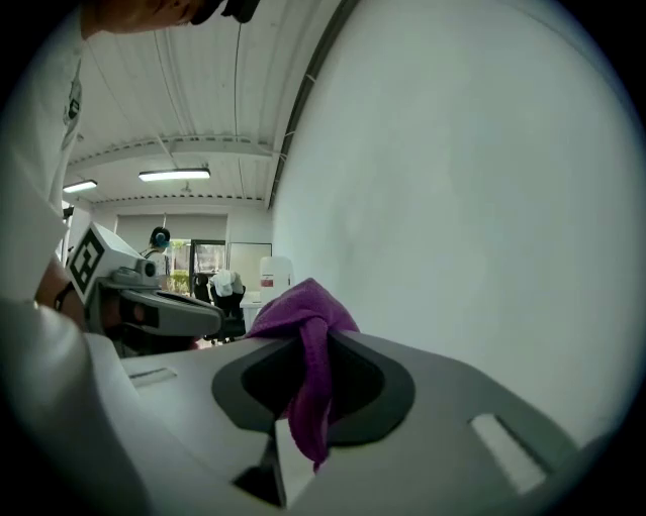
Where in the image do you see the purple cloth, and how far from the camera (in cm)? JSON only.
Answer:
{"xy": [300, 307], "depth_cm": 9.9}

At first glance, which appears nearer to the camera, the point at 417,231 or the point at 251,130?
the point at 417,231

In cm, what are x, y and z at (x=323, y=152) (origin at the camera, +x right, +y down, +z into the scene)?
(0.0, -54.4, 69.7)

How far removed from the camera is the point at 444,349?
0.658 feet

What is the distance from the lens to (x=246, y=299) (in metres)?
2.106

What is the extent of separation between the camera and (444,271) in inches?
8.49

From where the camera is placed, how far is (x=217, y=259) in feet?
12.215

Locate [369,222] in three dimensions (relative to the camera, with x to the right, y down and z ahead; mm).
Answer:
(125, -95, 395)

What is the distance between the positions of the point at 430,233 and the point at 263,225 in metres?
4.219

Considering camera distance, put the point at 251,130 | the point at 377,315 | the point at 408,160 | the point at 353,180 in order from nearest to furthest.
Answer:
1. the point at 408,160
2. the point at 377,315
3. the point at 353,180
4. the point at 251,130

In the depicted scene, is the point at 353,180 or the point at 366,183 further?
the point at 353,180

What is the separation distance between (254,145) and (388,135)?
7.590ft

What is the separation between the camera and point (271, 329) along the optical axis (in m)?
0.088

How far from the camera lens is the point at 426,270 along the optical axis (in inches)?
9.76

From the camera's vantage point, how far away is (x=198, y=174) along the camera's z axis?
175.9 cm

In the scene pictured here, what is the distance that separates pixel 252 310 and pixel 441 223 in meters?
2.124

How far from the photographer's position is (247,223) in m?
3.822

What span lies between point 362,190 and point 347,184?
0.100m
